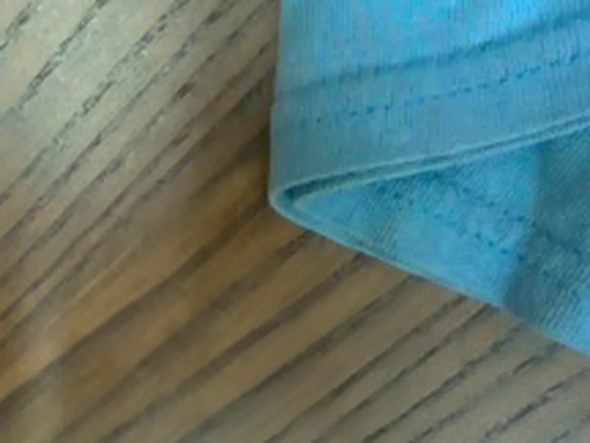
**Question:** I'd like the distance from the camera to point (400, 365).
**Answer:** 16.8 cm

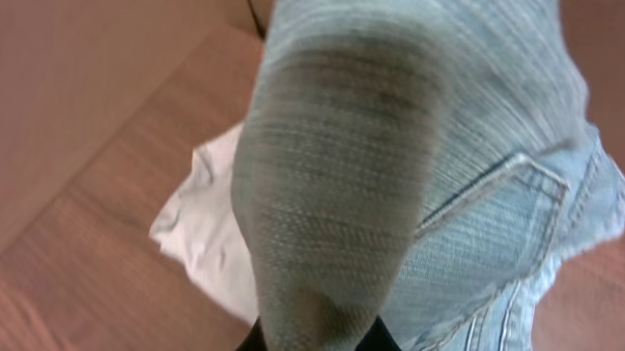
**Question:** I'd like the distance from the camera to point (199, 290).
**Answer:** 32.7 cm

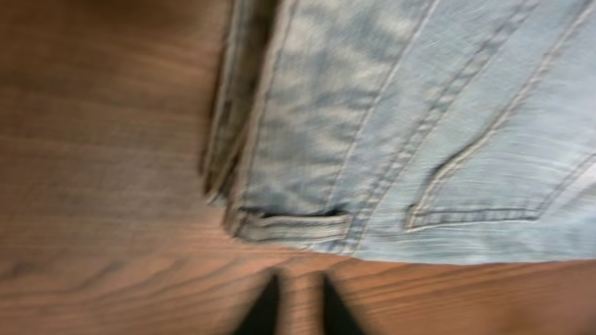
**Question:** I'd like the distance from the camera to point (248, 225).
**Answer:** 16.1 cm

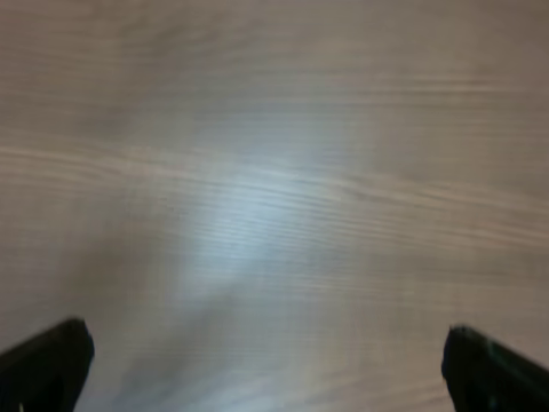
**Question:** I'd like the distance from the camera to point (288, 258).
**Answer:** 30.3 cm

